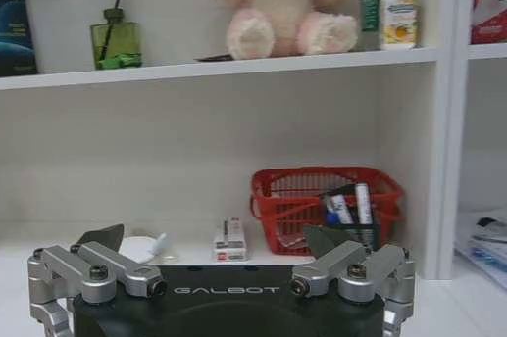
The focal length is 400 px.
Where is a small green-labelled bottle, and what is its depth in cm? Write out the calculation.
Location: (125, 42)
Opposite edges: (92, 40), (138, 36)
Size in the image = √((138 − 92)² + (40 − 36)²) = 46 px
Real size ≈ 9.5 cm
Depth = focal length × real size ÷ size in the image = 400 × 9.5 ÷ 46 = 82.6 cm
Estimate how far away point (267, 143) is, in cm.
85.4
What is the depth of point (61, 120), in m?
0.906
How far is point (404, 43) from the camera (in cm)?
55.1
